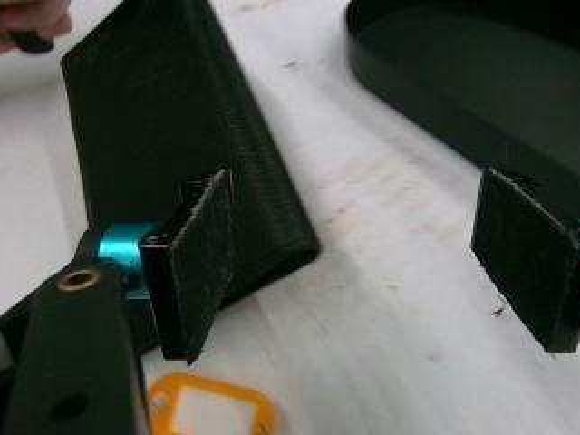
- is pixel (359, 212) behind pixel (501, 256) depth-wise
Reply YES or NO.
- YES
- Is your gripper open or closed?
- It's open.
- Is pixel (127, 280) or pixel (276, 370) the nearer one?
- pixel (127, 280)
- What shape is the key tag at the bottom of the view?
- It is roughly rectangular with rounded corners, narrowing at one end.
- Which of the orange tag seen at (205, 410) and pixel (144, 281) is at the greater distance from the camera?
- the orange tag seen at (205, 410)
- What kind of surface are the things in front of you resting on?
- A white, slightly marked surface
